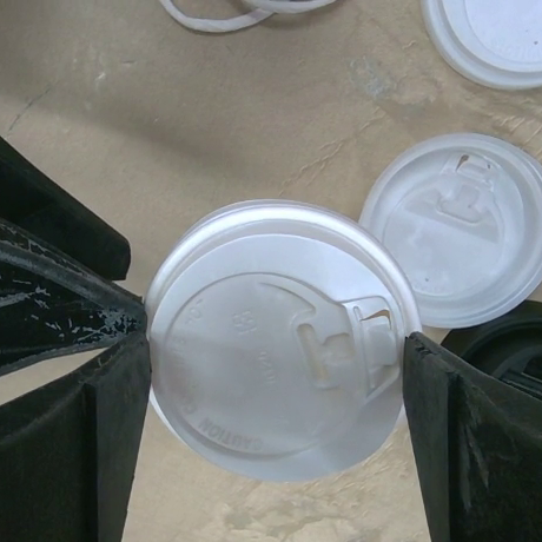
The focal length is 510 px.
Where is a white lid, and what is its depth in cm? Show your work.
Position in the image: (281, 297)
Edge pixels: (245, 475), (307, 205)
Apparent size = √((307 - 245)² + (475 - 205)²) = 277 px
Real size ≈ 8.4 cm
Distance = focal length × real size / apparent size = 510 × 8.4 / 277 = 15.5 cm
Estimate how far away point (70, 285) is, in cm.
12.7
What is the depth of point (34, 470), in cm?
7.8
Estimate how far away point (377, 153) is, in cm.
24.7
